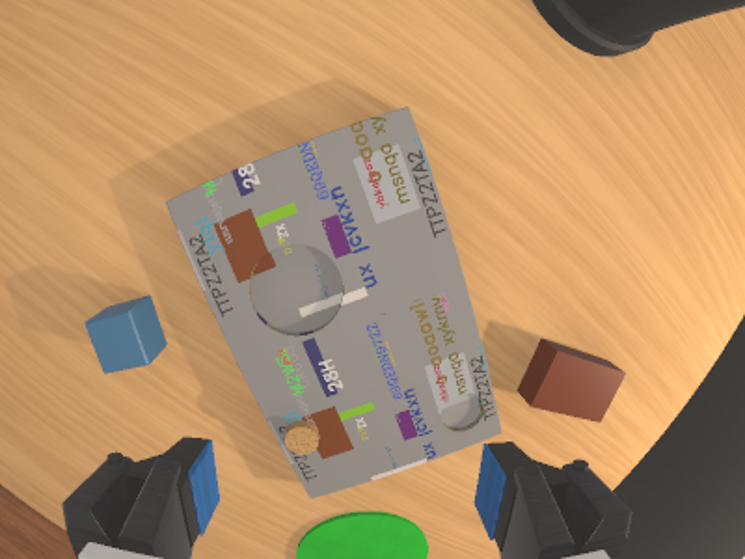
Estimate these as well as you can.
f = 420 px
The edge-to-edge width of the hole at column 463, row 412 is 2.6 cm.
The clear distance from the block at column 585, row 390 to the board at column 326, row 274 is 1.9 cm.
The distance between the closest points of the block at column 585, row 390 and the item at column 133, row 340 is 21.3 cm.
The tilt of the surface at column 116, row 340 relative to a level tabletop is 0°.
